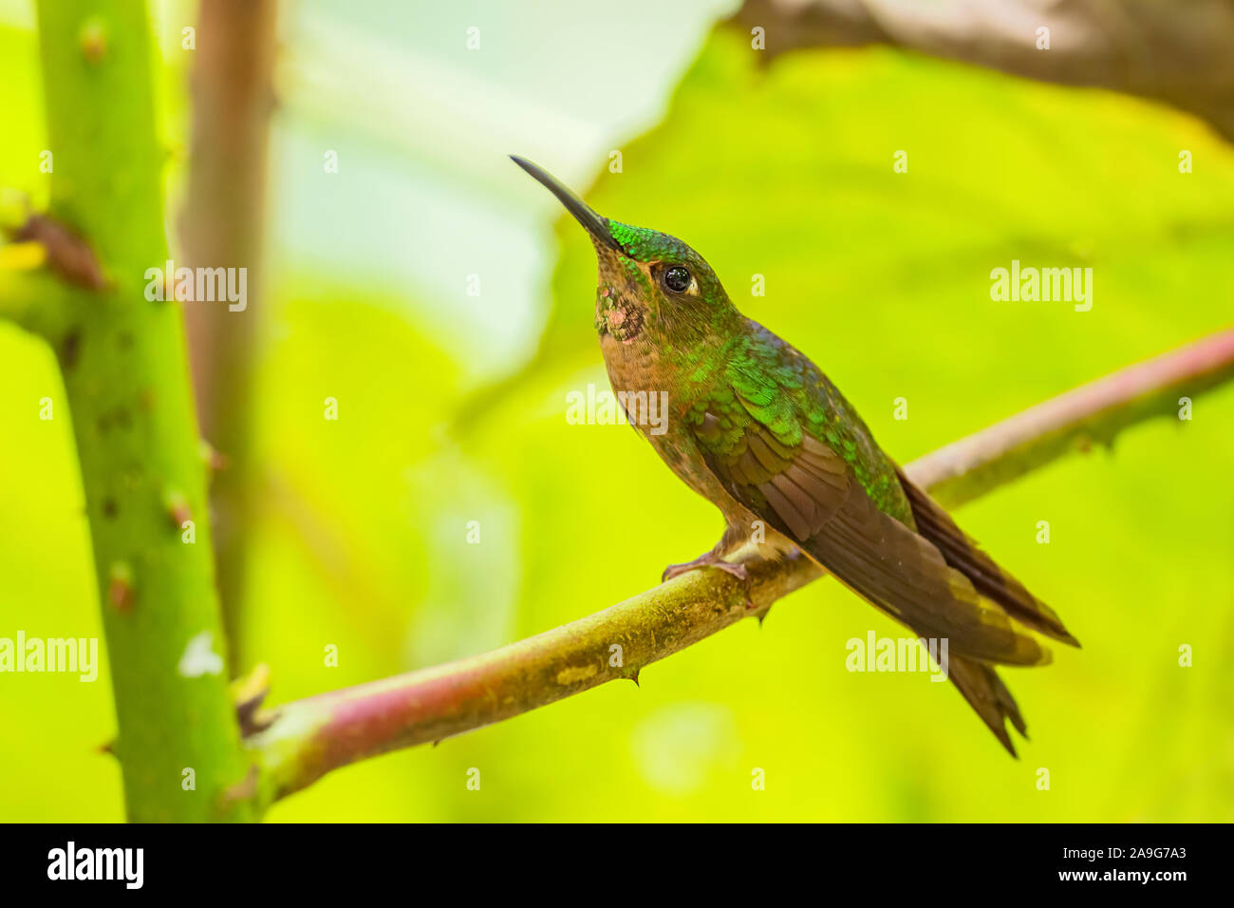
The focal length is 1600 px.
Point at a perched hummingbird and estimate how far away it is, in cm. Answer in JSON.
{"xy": [794, 459], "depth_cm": 24.3}
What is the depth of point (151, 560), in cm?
17.3
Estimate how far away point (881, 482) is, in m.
0.251
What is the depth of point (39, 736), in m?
0.281
